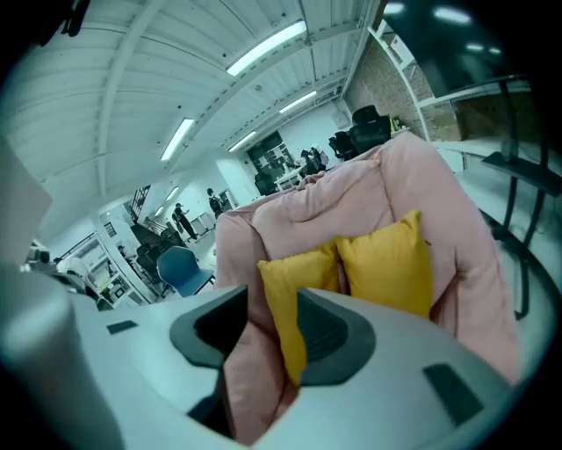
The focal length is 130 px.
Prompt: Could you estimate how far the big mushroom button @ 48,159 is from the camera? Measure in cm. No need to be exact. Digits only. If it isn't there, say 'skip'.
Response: skip

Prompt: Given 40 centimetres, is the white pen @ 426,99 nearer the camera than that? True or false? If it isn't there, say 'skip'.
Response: skip

